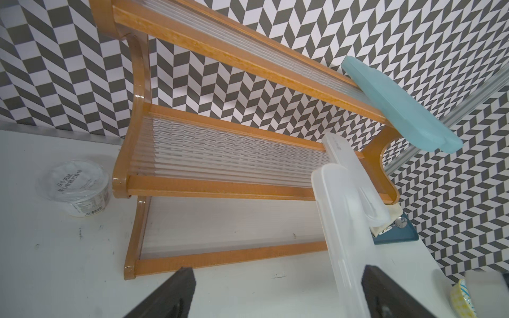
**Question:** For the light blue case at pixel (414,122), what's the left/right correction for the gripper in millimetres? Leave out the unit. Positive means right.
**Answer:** 187

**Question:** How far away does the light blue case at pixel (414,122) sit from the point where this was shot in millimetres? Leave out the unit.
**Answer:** 228

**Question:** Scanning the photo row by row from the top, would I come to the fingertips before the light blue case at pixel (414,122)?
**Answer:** no

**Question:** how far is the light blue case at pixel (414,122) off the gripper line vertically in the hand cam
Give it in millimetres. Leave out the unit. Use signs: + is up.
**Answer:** 35

